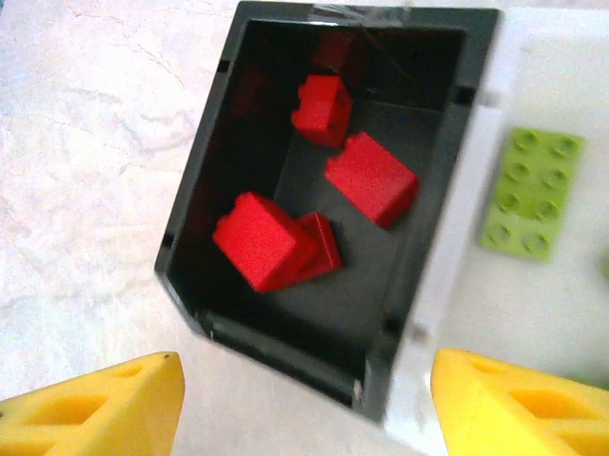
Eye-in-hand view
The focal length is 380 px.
### Asked to hand over the right-hand one of the two as seen in the picture, which would you give, the red lego at pixel (373, 180) or the green lego at pixel (540, 161)?
The green lego.

### Scanning the image from left to right, would you reach the green lego at pixel (540, 161) before or after the gripper?
After.

